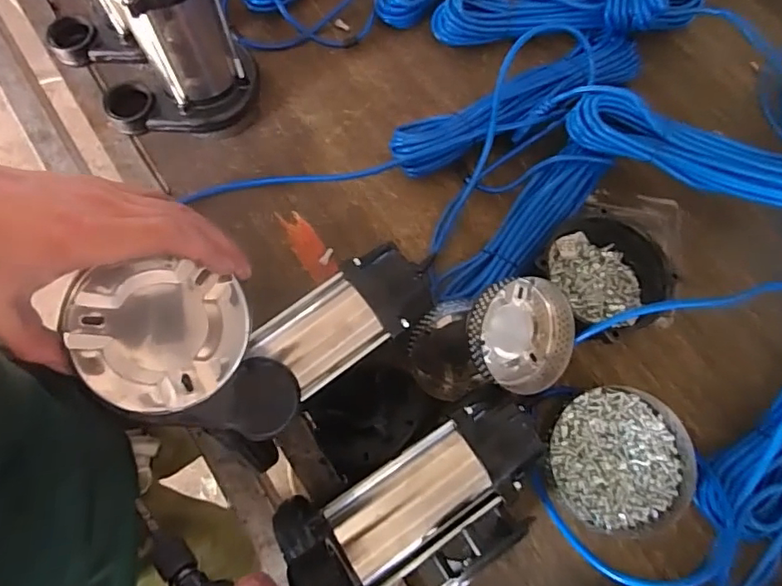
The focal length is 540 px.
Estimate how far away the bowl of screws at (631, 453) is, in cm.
52.8
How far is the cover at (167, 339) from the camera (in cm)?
33.3
